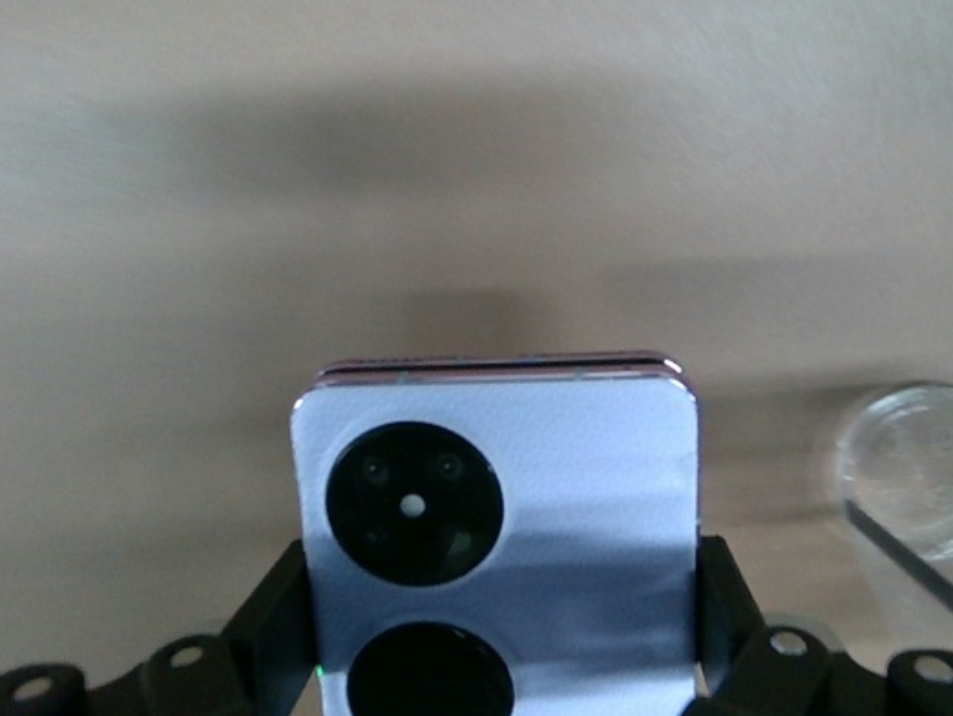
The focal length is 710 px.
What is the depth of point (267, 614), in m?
0.121
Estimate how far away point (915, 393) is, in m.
0.225
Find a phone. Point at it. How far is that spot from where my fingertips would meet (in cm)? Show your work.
Where the fingertips would meet: pixel (509, 557), depth ≈ 16.4 cm
Phone: pixel (501, 506), depth ≈ 12.9 cm
Forward = object depth - fingertip depth = 12.9 - 16.4 = -3.5 cm
Right of the fingertips ≈ 0.1 cm
Down from the fingertips ≈ -2.2 cm
Straight-line distance = √(forward² + right² + down²) = √((-3.5)² + 0.1² + (-2.2)²) = 4.1 cm
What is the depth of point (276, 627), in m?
0.123
